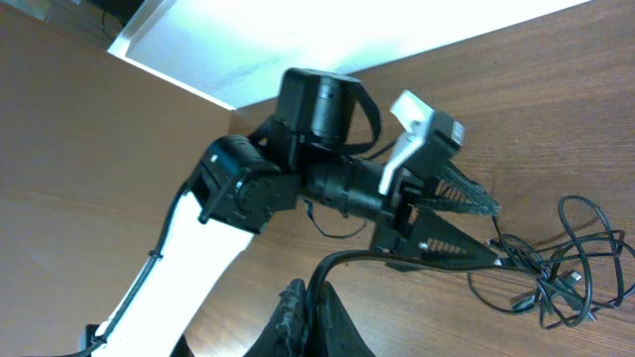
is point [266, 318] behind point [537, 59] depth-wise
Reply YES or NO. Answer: YES
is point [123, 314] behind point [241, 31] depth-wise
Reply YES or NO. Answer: NO
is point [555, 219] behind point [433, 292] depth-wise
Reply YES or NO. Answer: NO
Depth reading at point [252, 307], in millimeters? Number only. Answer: 770
